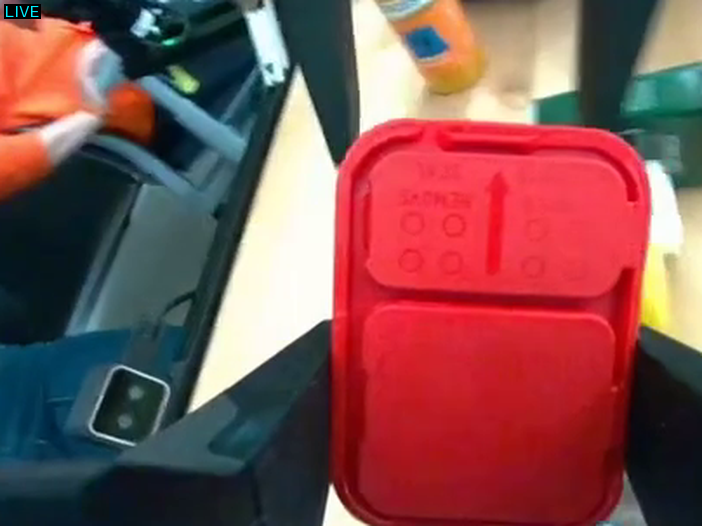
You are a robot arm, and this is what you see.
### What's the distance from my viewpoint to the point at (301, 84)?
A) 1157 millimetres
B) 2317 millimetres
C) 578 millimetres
C) 578 millimetres

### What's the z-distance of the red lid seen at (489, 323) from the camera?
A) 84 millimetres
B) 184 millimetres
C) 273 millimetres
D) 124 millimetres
A) 84 millimetres

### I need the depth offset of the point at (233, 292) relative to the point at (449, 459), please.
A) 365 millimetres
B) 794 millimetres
A) 365 millimetres

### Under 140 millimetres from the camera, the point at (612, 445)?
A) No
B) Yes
B) Yes

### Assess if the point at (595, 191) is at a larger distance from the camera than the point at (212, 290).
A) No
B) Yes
A) No

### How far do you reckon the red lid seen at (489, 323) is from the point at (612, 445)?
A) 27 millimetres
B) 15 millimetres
A) 27 millimetres

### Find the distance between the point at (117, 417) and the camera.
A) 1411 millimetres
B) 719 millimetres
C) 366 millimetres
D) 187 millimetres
C) 366 millimetres

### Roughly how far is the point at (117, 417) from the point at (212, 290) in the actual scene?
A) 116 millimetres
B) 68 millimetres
A) 116 millimetres

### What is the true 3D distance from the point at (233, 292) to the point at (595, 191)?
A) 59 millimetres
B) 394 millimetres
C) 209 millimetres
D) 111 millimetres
B) 394 millimetres

